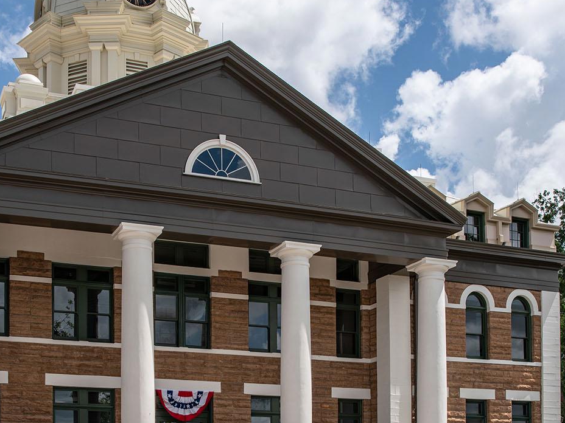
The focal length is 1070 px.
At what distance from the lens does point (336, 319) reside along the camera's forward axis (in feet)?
98.1

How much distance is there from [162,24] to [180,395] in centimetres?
1668

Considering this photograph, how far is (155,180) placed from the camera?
25294mm

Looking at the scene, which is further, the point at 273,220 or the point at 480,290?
the point at 480,290

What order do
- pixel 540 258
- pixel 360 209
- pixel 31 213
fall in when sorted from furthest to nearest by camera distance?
pixel 540 258
pixel 360 209
pixel 31 213

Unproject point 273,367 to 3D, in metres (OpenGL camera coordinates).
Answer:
(-0.25, -4.24, -28.77)

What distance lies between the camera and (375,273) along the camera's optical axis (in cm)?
3013

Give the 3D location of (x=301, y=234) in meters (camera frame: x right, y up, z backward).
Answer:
(0.46, -0.59, -26.71)

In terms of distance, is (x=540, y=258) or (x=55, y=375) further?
(x=540, y=258)

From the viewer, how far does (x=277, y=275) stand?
29.3m

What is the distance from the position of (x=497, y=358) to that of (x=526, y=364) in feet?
4.06

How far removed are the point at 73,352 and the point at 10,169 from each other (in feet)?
17.7

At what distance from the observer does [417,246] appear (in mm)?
28371

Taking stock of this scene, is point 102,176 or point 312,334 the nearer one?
point 102,176

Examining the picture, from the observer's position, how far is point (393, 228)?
28133mm

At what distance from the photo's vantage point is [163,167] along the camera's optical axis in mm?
25492

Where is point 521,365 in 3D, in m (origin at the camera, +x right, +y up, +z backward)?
(7.13, -4.63, -32.40)

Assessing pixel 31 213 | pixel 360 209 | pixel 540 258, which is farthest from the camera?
pixel 540 258

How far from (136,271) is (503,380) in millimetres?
12927

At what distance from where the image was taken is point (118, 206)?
2456 centimetres

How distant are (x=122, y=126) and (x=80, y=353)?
5.83 meters

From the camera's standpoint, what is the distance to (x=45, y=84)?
39604mm

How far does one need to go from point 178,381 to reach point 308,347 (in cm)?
373
